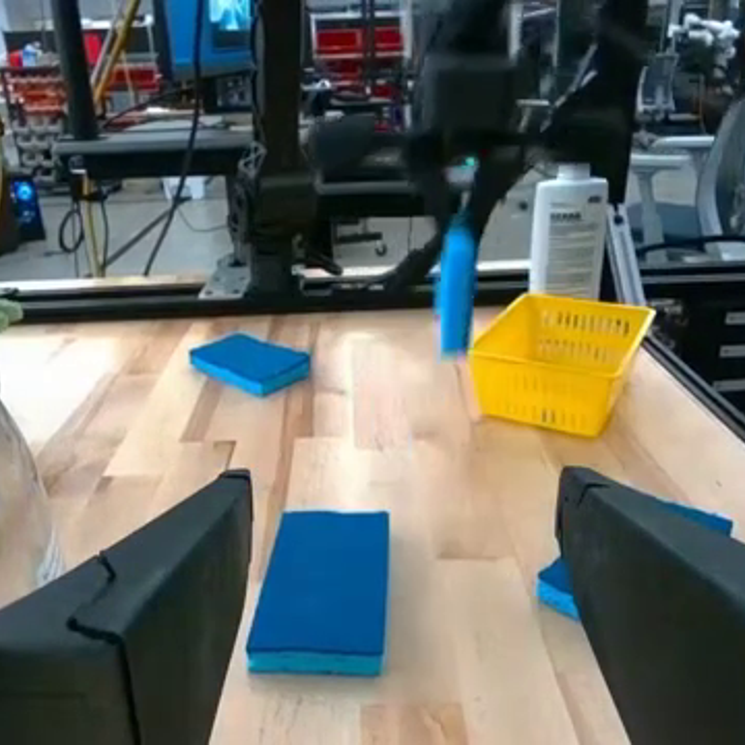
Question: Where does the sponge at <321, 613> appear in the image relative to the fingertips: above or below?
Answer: below

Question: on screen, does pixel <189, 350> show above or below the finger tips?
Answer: above

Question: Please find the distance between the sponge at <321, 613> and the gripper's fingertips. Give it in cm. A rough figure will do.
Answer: 24 cm

